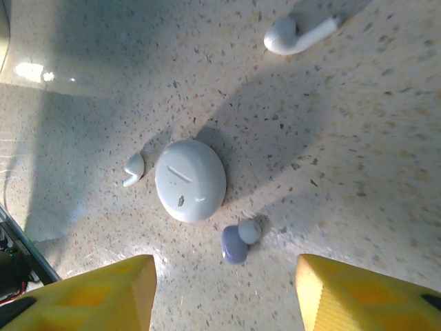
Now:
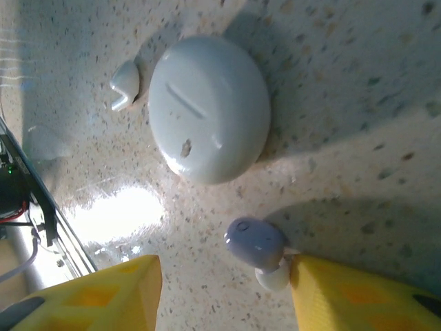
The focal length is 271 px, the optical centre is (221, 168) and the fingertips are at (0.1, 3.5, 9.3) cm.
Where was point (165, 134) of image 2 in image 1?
[167, 194]
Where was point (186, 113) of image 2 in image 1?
[179, 181]
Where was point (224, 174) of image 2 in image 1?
[205, 213]
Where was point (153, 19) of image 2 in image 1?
[152, 129]
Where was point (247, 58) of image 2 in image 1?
[210, 149]
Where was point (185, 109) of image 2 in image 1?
[179, 179]
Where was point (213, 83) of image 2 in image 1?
[194, 163]
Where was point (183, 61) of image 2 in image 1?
[176, 153]
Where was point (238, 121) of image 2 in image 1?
[209, 182]
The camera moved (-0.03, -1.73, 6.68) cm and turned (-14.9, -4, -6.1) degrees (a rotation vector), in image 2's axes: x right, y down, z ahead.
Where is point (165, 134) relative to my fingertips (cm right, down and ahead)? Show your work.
Match in image 1: (167, 194)
Lens distortion: small
Without the rotation = (167, 194) rotated by (14.9, 4, 6.1) degrees = (187, 118)
Disparity in x = 187 - 165 = 22 px
Pixels from centre = 187 - 221 = -34 px
Depth = (focal length × move right - pixels from centre × move ahead) / disparity = (271 × (-0.03) - (-34) × 6.68) / 22 = (-8.13 - (-227.12)) / 22 = 218.99 / 22 = 10.0 cm
Right of the camera = (x - centre x) × depth / focal length = (165 - 221) × 10.0 / 271 = -2.1 cm
Down from the camera = (y - centre y) × depth / focal length = (134 - 168) × 10.0 / 271 = -1.3 cm
Offset = (right, down, depth) - fingertips = (-2.1, -1.3, 10.0) - (0.1, 3.5, 9.3) = (-2.2, -4.8, 0.7) cm
Between the fingers? no
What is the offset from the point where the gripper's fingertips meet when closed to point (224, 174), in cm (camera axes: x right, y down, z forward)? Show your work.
Match in image 1: (205, 213)
Lens distortion: small
Without the rotation = (205, 213) rotated by (14.9, 4, 6.1) degrees = (223, 141)
Disparity in y = 141 - 174 = -33 px
Pixels from centre = 141 - 168 = -27 px
Depth = (focal length × move down - pixels from centre × move ahead) / disparity = (271 × (-1.73) - (-27) × 6.68) / (-33) = (-468.83 - (-180.36)) / (-33) = -288.47 / (-33) = 8.7 cm
Right of the camera = (x - centre x) × depth / focal length = (224 - 221) × 8.7 / 271 = 0.1 cm
Down from the camera = (y - centre y) × depth / focal length = (174 - 168) × 8.7 / 271 = 0.2 cm
Offset = (right, down, depth) - fingertips = (0.1, 0.2, 8.7) - (0.1, 3.5, 9.3) = (0.0, -3.3, -0.6) cm
Between the fingers? no
